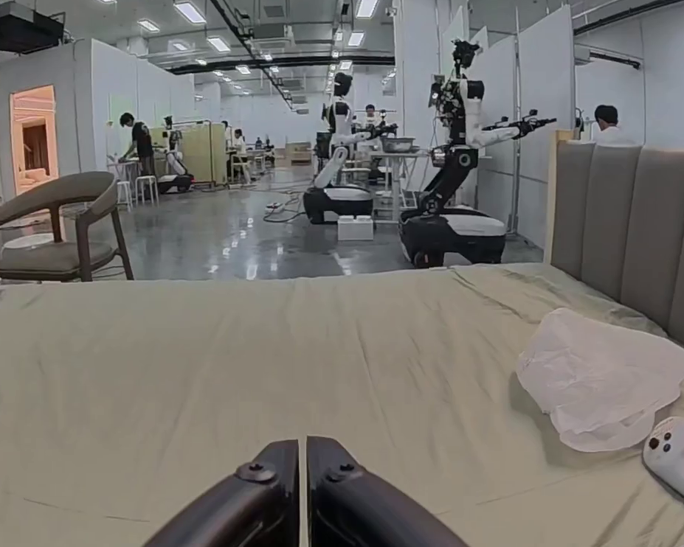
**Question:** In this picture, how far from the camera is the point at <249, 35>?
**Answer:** 6.907 m

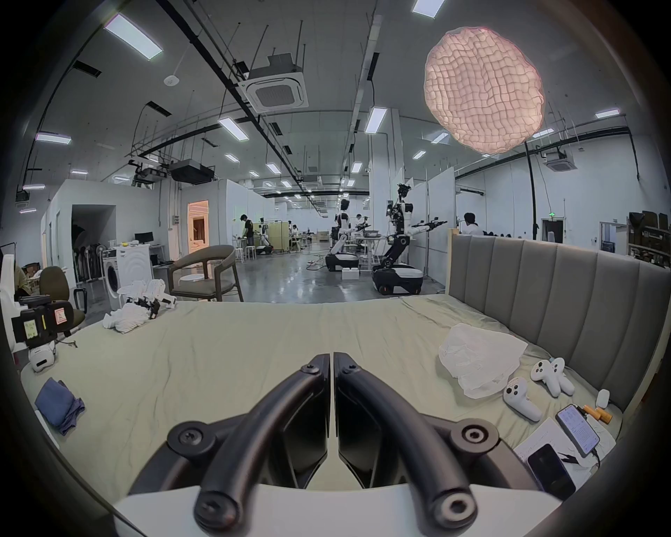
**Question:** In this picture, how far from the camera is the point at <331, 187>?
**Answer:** 7.586 m

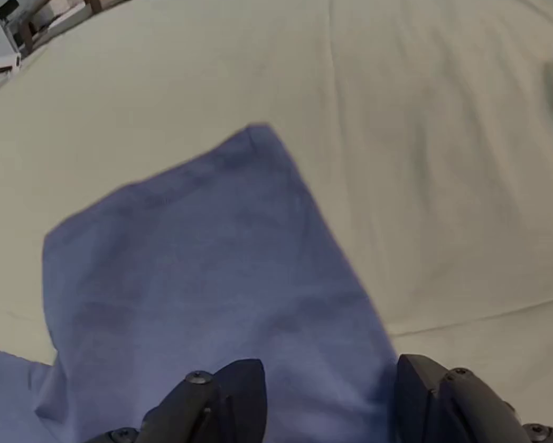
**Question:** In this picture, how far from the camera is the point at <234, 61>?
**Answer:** 0.249 m

